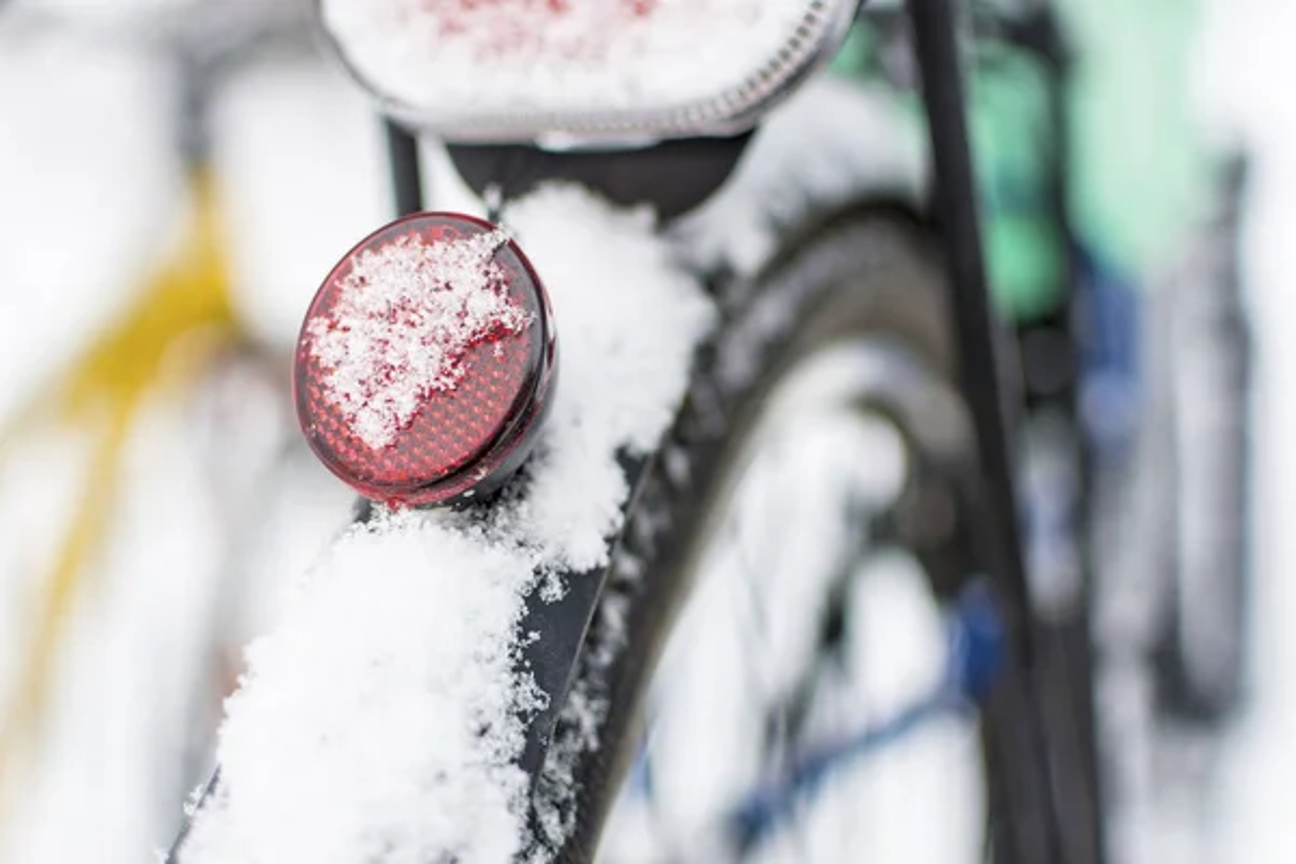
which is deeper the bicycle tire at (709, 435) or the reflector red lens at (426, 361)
the bicycle tire

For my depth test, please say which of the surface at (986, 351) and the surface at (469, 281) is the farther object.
the surface at (986, 351)

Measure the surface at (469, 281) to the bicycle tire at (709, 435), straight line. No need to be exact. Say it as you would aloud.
nine centimetres

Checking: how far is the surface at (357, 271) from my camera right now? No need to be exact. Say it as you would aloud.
forty centimetres

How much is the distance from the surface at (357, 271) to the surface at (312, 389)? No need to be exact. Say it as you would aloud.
three centimetres

